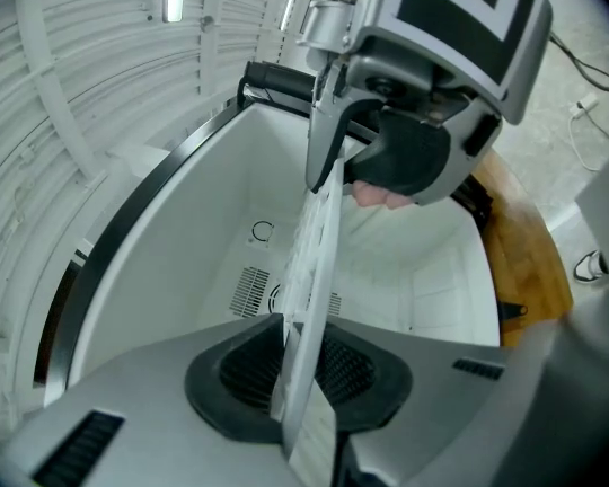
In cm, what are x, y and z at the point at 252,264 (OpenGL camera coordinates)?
(-9.7, -4.0, -30.7)

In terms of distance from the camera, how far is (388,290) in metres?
0.372

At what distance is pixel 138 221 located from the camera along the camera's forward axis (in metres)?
0.081

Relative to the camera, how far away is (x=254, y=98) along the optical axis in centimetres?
17.8

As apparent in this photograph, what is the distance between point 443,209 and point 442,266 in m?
0.116

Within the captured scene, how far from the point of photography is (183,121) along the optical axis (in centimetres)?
144.8

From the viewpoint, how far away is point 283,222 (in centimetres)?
36.1

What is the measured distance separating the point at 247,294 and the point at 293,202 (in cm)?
19.2

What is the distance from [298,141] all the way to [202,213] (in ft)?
0.523

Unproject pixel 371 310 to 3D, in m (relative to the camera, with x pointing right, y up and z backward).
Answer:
(0.143, -0.143, -0.341)

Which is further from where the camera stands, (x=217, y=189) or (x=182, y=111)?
(x=182, y=111)

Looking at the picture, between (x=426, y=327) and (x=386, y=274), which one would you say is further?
(x=386, y=274)

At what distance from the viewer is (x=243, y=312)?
268mm

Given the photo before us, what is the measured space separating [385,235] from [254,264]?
0.894 feet

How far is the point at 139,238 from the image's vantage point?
0.263 feet

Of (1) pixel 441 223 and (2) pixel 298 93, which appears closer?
(2) pixel 298 93

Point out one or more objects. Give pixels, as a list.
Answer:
- white grid shelf (310, 254)

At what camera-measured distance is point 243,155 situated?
0.203 m
